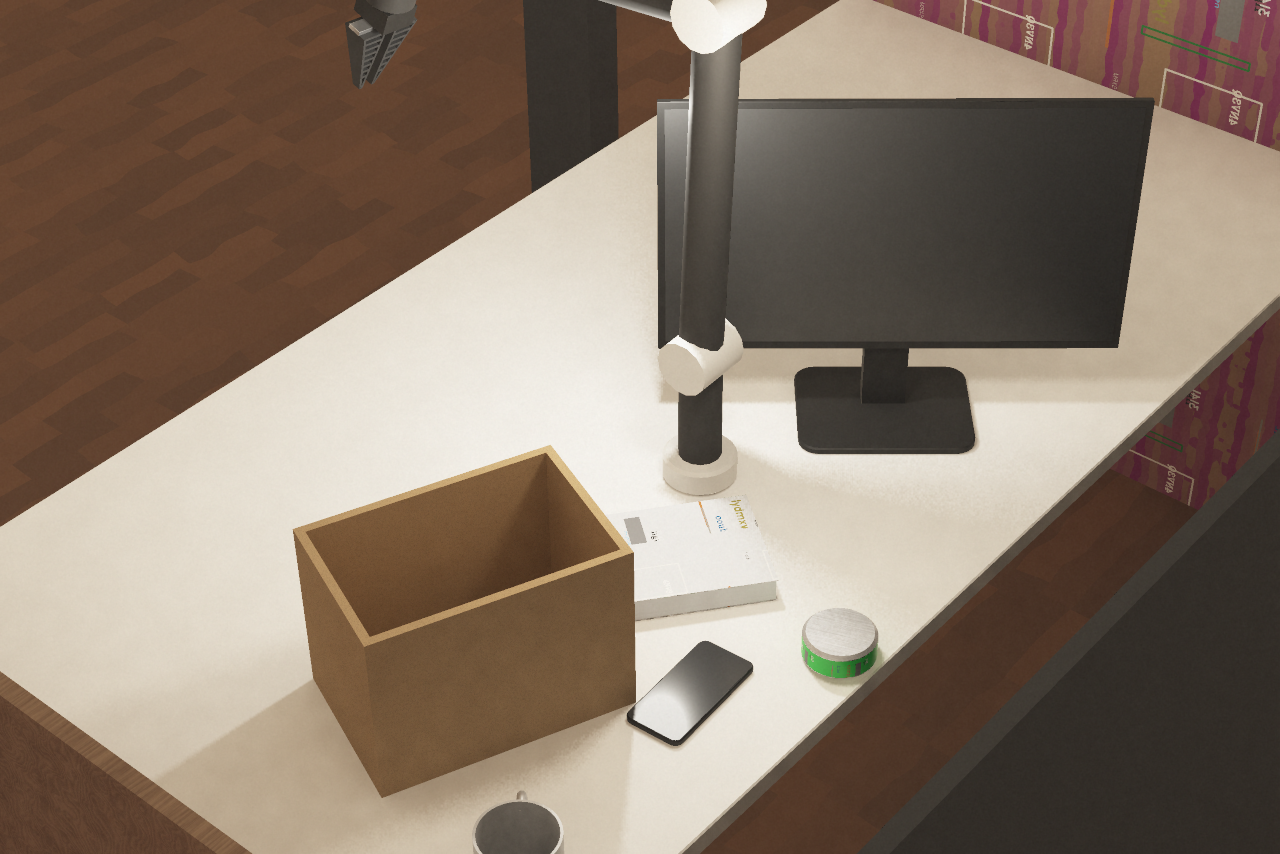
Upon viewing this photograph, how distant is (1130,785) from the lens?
225.1cm

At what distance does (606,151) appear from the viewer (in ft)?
11.194

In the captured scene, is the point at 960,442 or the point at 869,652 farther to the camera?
the point at 960,442

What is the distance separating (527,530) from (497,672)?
0.742 feet

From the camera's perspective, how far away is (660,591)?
2.618 m

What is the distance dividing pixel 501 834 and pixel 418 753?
0.146m

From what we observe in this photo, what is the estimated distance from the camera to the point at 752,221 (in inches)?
107.71

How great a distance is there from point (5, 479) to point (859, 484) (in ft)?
5.776

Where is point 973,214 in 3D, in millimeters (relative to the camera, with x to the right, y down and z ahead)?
(394, -251, 2726)

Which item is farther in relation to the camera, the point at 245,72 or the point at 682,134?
the point at 245,72

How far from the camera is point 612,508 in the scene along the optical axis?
2.779 metres

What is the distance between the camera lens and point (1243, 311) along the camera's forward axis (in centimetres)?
308.2

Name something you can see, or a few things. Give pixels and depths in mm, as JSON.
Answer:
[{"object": "book", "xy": [696, 557], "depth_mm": 2662}, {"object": "mug", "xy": [518, 829], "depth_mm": 2319}]

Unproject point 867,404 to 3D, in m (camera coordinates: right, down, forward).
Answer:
(0.288, -0.028, 2.917)

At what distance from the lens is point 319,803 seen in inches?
95.03

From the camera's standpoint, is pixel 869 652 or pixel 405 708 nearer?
pixel 405 708

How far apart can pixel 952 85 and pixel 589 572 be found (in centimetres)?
145.9

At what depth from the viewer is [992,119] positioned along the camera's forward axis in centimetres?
264.5
